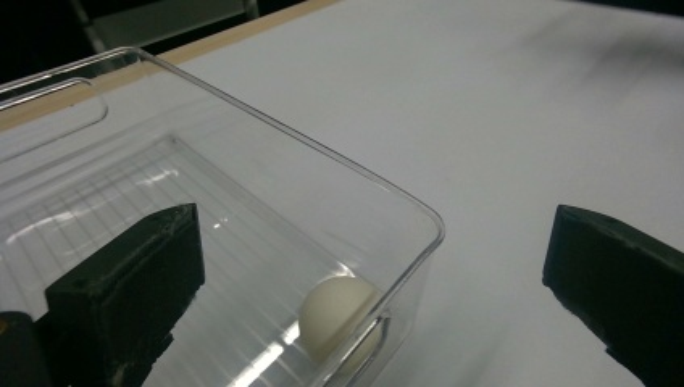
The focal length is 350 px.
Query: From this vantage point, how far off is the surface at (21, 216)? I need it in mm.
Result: 248
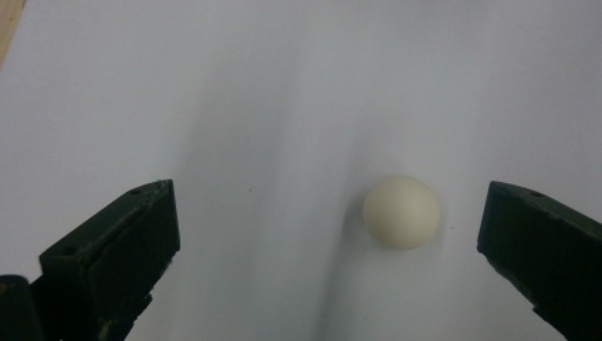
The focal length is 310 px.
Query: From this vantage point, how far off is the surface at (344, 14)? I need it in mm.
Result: 226
